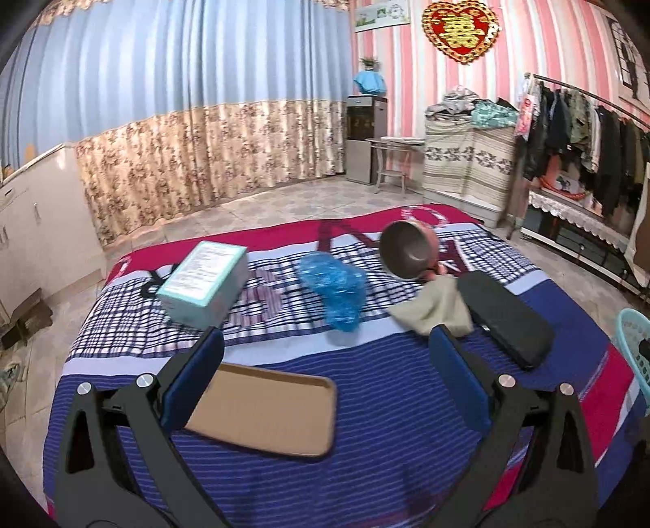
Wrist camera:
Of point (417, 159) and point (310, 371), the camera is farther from point (417, 159).
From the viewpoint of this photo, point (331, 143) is 9.0 ft away.
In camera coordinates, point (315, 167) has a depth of 9.1 ft.
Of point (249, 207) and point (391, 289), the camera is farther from point (249, 207).
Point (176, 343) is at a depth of 0.7 ft.
